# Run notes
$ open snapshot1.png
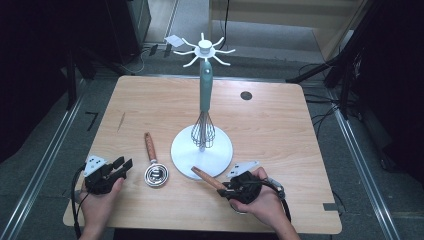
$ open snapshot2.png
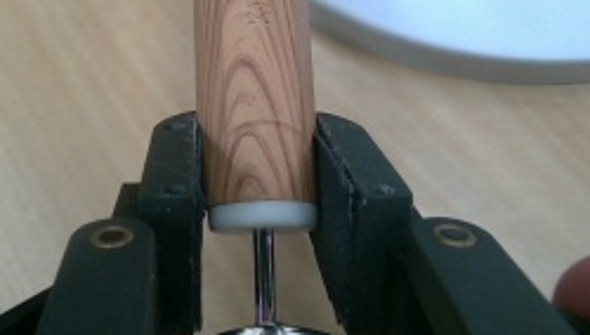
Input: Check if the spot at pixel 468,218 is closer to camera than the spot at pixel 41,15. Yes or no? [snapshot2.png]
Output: yes
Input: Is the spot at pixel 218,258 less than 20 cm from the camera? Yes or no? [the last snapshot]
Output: yes
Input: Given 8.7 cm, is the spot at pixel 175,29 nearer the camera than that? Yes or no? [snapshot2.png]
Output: no
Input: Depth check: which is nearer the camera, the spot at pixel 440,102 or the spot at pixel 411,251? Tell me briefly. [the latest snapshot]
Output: That's the spot at pixel 411,251.
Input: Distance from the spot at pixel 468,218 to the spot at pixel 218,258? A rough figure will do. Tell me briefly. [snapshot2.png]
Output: The distance is about 6 cm.
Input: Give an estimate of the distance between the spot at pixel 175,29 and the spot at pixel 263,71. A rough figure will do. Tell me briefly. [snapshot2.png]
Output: Best guess: 7 cm.
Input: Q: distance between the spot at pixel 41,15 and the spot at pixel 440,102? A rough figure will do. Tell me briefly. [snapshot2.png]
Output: roughly 13 cm
